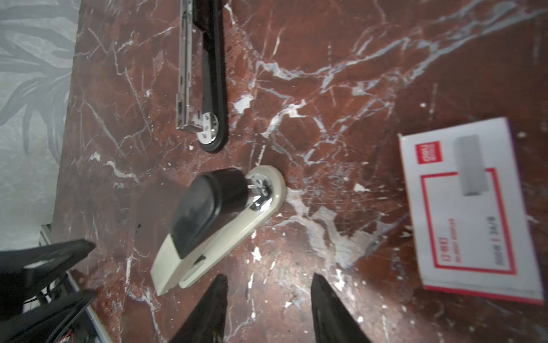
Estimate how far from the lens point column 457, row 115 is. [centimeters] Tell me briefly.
Along the camera's viewing axis, point column 457, row 115 is 10.1 centimeters out.

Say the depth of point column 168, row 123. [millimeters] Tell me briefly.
The range from the camera to point column 168, row 123 is 238 millimeters.

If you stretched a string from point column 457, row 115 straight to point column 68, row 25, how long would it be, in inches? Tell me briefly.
Point column 457, row 115 and point column 68, row 25 sit about 31.4 inches from each other.

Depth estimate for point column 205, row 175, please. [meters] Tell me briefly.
Seen from the camera, point column 205, row 175 lies at a depth of 0.107 meters.

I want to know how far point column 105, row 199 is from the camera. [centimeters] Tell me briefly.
From where the picture was taken, point column 105, row 199 is about 32.3 centimeters away.

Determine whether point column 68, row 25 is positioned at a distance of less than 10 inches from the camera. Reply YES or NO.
NO.

